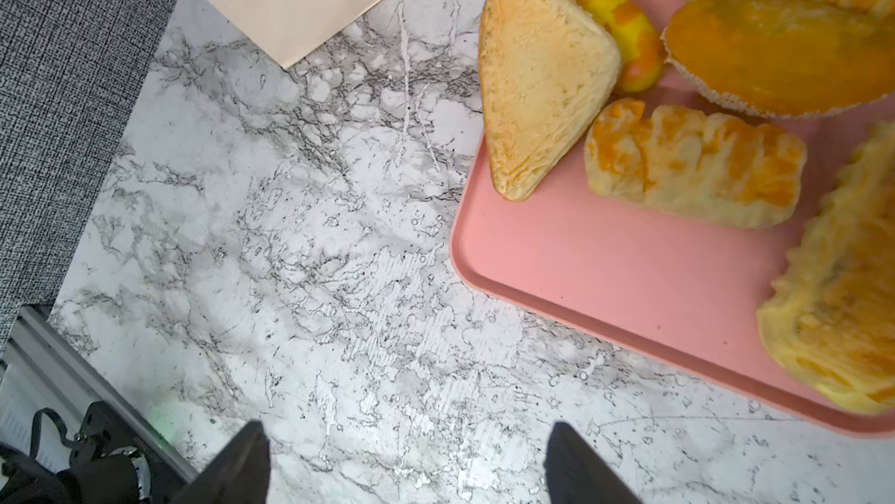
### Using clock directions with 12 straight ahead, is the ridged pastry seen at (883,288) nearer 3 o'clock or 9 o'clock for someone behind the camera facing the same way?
3 o'clock

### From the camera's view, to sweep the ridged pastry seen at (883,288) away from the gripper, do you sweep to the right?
yes

